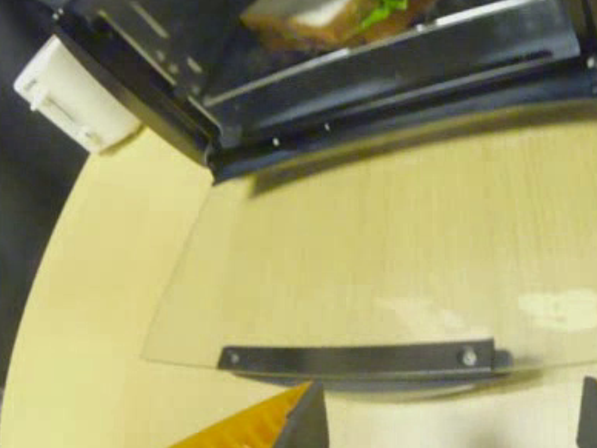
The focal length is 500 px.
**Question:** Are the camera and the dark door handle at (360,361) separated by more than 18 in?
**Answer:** No.

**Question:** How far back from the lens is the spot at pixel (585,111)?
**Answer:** ~9.4 in.

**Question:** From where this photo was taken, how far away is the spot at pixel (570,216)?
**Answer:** ~8.7 in.

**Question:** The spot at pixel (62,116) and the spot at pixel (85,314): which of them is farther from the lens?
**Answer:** The spot at pixel (62,116).

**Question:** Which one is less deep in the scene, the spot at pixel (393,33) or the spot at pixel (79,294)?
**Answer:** The spot at pixel (393,33).

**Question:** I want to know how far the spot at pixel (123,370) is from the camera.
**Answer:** ~15.0 in.

